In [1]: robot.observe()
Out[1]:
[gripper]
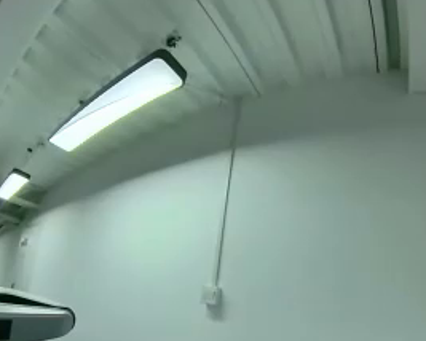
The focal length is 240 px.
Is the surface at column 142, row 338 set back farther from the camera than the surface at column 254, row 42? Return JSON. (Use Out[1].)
{"estimate": false}
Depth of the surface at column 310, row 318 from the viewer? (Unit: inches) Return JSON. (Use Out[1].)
{"estimate_in": 30.8}
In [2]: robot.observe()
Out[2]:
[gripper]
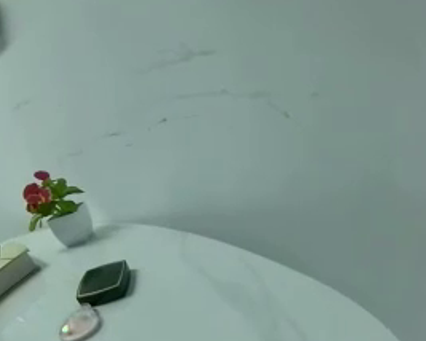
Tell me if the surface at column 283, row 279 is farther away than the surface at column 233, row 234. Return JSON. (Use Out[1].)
{"estimate": false}
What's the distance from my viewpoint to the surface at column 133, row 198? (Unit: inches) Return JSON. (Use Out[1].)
{"estimate_in": 74.4}
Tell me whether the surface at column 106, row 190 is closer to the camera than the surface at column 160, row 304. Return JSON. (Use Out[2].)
{"estimate": false}
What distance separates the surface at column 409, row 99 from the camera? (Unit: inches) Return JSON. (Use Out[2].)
{"estimate_in": 10.9}
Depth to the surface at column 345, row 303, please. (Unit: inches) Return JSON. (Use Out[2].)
{"estimate_in": 7.3}
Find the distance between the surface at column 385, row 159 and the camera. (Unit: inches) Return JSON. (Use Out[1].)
{"estimate_in": 38.6}
